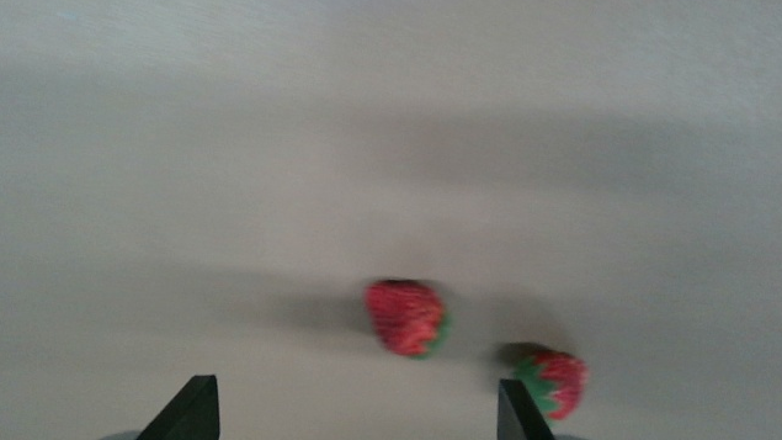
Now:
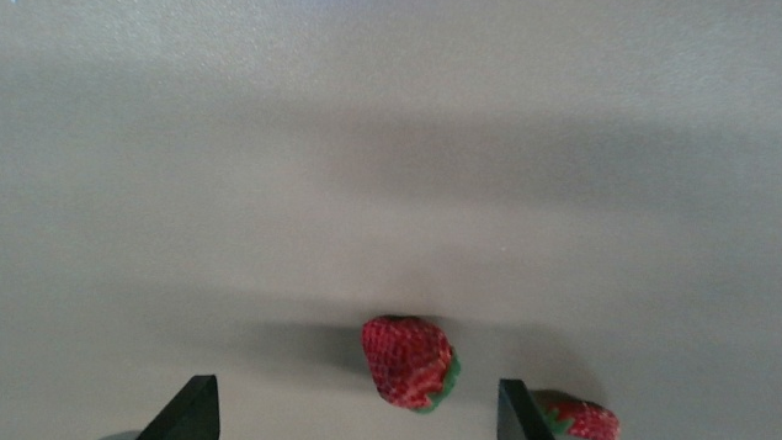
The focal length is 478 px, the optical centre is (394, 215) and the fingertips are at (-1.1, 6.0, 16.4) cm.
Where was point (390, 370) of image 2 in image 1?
[389, 324]
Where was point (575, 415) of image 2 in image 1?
[547, 361]
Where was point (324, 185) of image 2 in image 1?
[331, 170]
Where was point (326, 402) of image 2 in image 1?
[333, 354]
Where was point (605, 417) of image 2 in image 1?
[574, 363]
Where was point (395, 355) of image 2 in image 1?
[394, 312]
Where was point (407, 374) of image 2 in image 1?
[404, 327]
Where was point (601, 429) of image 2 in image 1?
[569, 372]
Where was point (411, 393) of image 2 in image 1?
[407, 342]
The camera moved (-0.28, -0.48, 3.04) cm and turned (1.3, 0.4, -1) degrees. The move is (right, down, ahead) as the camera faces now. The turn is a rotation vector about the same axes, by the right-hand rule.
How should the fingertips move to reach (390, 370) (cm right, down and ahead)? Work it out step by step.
Same point in image 1: (389, 324)
Lens distortion: small
With the camera's turn undone = (389, 324) rotated by (-1.3, -0.4, 1) degrees = (384, 335)
Disparity in y = 335 - 370 = -35 px
Pixels from centre = 335 - 215 = 120 px
Depth = (focal length * move down - pixels from centre * move ahead) / disparity = (478 * (-0.48) - 120 * 3.04) / (-35) = (-229.44 - 364.8) / (-35) = -594.24 / (-35) = 17.0 cm
Right of the camera = (x - centre x) * depth / focal length = (390 - 394) * 17.0 / 478 = -0.1 cm
Down from the camera = (y - centre y) * depth / focal length = (370 - 215) * 17.0 / 478 = 5.5 cm
From the fingertips = (right, down, depth) - fingertips = (-0.1, 5.5, 17.0) - (-1.1, 6.0, 16.4) = (1.0, -0.5, 0.6) cm
If I closed now, would that point be between the fingertips? maybe
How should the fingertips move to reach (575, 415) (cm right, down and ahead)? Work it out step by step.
Same point in image 1: (547, 361)
Lens distortion: small
With the camera's turn undone = (547, 361) rotated by (-1.3, -0.4, 1) degrees = (542, 375)
Disparity in y = 375 - 415 = -40 px
Pixels from centre = 375 - 215 = 160 px
Depth = (focal length * move down - pixels from centre * move ahead) / disparity = (478 * (-0.48) - 160 * 3.04) / (-40) = (-229.44 - 486.4) / (-40) = -715.84 / (-40) = 17.9 cm
Right of the camera = (x - centre x) * depth / focal length = (575 - 394) * 17.9 / 478 = 6.8 cm
Down from the camera = (y - centre y) * depth / focal length = (415 - 215) * 17.9 / 478 = 7.5 cm
From the fingertips = (right, down, depth) - fingertips = (6.8, 7.5, 17.9) - (-1.1, 6.0, 16.4) = (7.9, 1.5, 1.5) cm
If I closed now, would that point be between the fingertips? no
